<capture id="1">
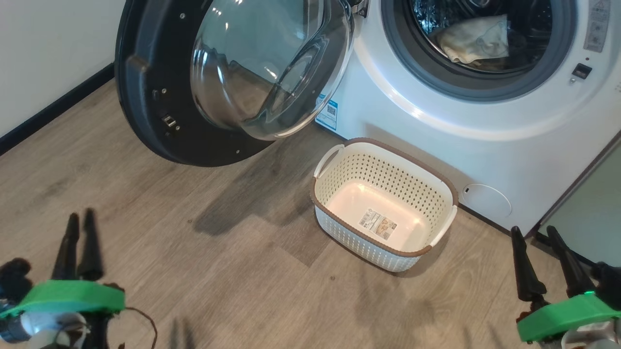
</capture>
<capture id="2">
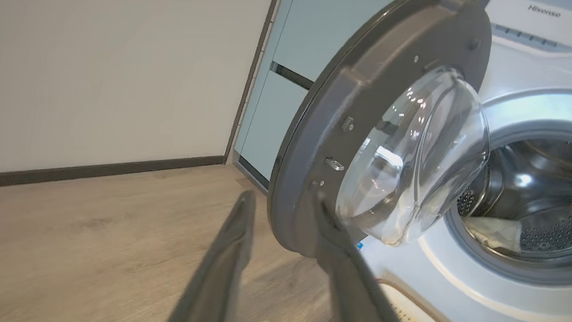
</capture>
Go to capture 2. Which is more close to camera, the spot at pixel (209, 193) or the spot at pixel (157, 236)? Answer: the spot at pixel (157, 236)
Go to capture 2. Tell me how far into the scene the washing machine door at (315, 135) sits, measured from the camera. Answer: around 26.7cm
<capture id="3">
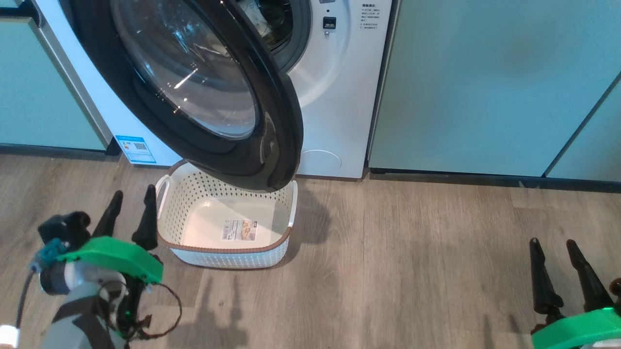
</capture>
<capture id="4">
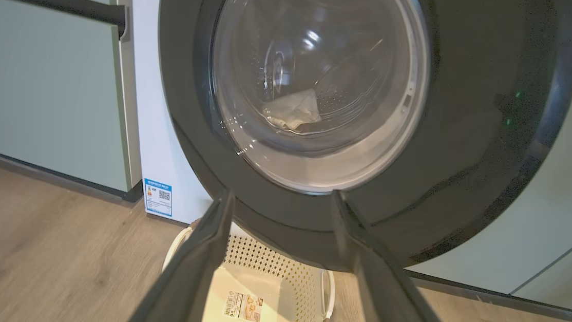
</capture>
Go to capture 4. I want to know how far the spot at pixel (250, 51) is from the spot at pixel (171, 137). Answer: around 23.8cm
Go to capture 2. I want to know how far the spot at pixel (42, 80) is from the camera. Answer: around 61.6cm
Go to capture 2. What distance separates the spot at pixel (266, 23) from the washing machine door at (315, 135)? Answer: around 79.5cm
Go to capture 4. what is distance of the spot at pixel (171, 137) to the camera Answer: around 50.6cm
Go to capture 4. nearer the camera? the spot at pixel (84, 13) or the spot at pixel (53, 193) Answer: the spot at pixel (84, 13)
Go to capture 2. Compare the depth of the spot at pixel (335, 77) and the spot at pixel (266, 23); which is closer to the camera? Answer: the spot at pixel (335, 77)
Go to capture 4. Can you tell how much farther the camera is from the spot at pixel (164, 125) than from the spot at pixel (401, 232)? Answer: around 22.2cm
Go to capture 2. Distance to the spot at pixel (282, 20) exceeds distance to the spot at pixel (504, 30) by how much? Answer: around 36.8cm
